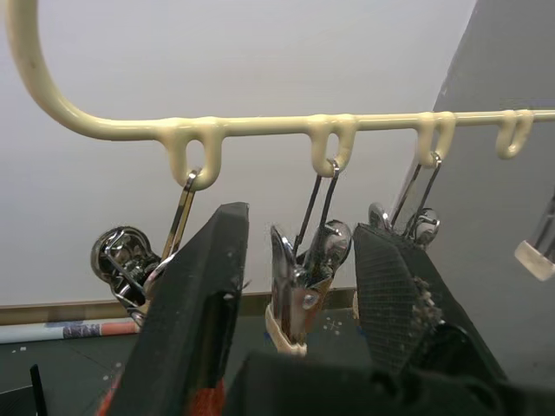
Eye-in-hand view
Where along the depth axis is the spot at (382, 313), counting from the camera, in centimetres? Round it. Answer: 8 cm
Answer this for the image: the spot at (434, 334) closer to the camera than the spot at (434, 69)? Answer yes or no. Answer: Yes
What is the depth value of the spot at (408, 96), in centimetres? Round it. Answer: 79 cm
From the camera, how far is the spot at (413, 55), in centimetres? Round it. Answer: 74 cm
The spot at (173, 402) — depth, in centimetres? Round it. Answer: 4 cm
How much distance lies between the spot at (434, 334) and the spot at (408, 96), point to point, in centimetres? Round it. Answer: 83 cm
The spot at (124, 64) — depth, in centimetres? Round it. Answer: 59 cm
